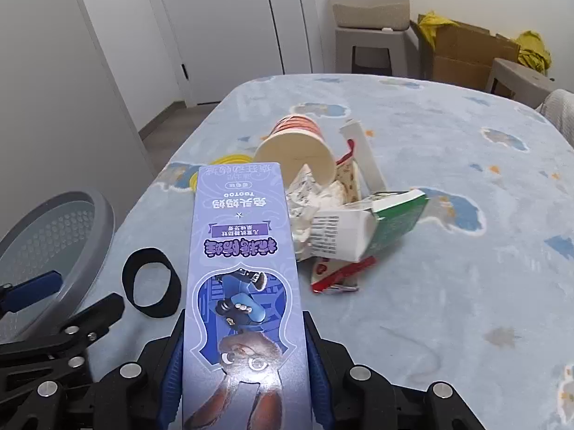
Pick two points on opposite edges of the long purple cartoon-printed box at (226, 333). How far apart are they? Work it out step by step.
Actual span ≈ 4.3 cm
Endpoints: (184, 335), (303, 330)
Apparent span = √((303 - 184)² + (335 - 330)²) = 119 px
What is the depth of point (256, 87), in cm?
49.8
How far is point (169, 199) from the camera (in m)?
0.31
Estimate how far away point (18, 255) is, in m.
0.36
